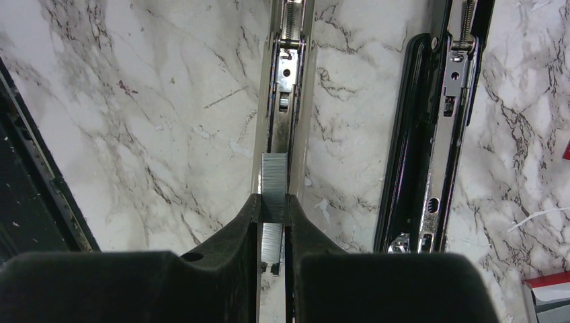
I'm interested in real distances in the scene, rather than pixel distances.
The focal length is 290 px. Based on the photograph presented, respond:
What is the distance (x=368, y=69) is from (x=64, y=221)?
0.251 m

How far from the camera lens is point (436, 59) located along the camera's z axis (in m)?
0.152

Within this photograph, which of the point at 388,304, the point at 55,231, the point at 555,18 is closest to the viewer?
the point at 388,304

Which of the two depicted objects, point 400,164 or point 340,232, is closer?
point 400,164

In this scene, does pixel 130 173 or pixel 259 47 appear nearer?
pixel 259 47

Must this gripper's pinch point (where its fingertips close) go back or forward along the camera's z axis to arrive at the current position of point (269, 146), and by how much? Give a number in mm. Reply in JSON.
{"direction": "forward", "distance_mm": 19}

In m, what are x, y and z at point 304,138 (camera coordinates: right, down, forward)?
(0.011, -0.015, 0.188)

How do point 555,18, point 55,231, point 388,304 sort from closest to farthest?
point 388,304
point 555,18
point 55,231

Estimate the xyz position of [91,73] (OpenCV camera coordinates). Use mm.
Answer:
(-131, -60, 194)

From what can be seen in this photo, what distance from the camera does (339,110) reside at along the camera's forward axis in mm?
185

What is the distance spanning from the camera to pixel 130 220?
8.52 inches

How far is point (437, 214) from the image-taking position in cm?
16.6

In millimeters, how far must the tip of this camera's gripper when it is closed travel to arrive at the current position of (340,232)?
76

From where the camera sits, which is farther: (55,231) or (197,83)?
(55,231)

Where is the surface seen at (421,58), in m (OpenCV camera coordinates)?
(0.077, -0.060, 0.165)

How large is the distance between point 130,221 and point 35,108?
10.2 cm

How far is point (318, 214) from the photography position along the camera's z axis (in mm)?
202

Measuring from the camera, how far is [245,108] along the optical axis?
0.190 meters

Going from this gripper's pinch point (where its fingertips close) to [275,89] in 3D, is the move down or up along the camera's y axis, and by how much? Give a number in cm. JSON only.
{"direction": "up", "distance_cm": 5.9}

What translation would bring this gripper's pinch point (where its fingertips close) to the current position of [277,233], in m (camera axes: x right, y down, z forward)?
(0.000, 0.020, 0.011)

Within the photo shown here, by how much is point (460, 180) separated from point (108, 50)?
0.806 ft

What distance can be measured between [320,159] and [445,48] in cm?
9.3

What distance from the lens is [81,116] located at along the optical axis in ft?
0.660

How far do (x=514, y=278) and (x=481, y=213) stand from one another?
0.055m

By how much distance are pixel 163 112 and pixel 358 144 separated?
132 mm

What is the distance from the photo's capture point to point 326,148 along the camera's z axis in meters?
0.191

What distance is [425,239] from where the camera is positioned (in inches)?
6.66
